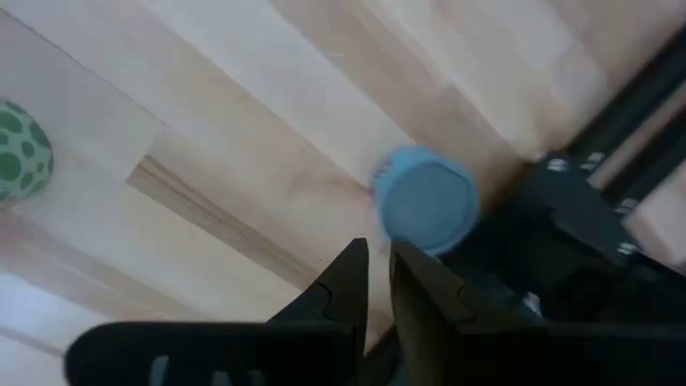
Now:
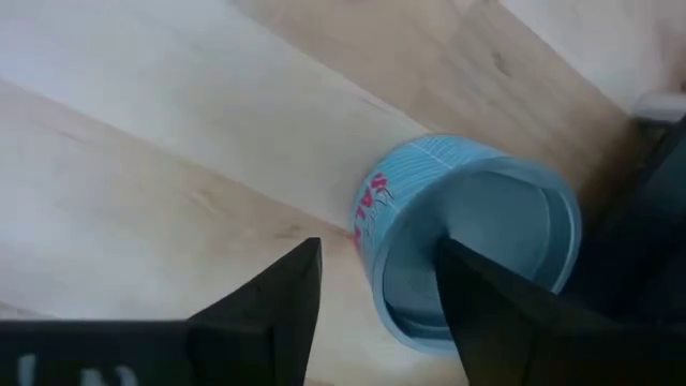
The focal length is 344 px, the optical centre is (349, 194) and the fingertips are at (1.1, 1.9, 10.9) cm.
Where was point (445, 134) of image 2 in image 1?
[423, 146]
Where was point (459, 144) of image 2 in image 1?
[429, 150]
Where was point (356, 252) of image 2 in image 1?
[371, 200]
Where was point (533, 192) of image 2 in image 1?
[460, 179]
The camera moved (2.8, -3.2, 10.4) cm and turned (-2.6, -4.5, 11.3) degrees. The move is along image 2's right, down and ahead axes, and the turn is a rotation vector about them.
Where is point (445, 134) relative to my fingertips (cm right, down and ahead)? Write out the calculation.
Match in image 1: (423, 146)
Lens distortion: small
Corrected for the turn = (423, 146) rotated by (2.6, 4.5, -11.3) degrees = (440, 112)
Disparity in y = 112 - 134 = -22 px
Pixels from centre = 112 - 194 = -82 px
Depth = (focal length * move down - pixels from centre * move ahead) / disparity = (344 * (-3.2) - (-82) * 10.4) / (-22) = (-1100.8 - (-852.8)) / (-22) = -248 / (-22) = 11.3 cm
Right of the camera = (x - centre x) * depth / focal length = (445 - 349) * 11.3 / 344 = 3.2 cm
Down from the camera = (y - centre y) * depth / focal length = (134 - 194) * 11.3 / 344 = -2.0 cm
Offset = (right, down, depth) - fingertips = (3.2, -2.0, 11.3) - (1.1, 1.9, 10.9) = (2.1, -3.9, 0.4) cm
Is that point where the fingertips would close? no
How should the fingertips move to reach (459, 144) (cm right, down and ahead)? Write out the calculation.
Match in image 1: (429, 150)
Lens distortion: small
Corrected for the turn = (429, 150) rotated by (2.6, 4.5, -11.3) degrees = (447, 115)
Disparity in y = 115 - 144 = -29 px
Pixels from centre = 115 - 194 = -79 px
Depth = (focal length * move down - pixels from centre * move ahead) / disparity = (344 * (-3.2) - (-79) * 10.4) / (-29) = (-1100.8 - (-821.6)) / (-29) = -279.2 / (-29) = 9.6 cm
Right of the camera = (x - centre x) * depth / focal length = (459 - 349) * 9.6 / 344 = 3.1 cm
Down from the camera = (y - centre y) * depth / focal length = (144 - 194) * 9.6 / 344 = -1.4 cm
Offset = (right, down, depth) - fingertips = (3.1, -1.4, 9.6) - (1.1, 1.9, 10.9) = (2.0, -3.3, -1.3) cm
Is that point where the fingertips would close? no
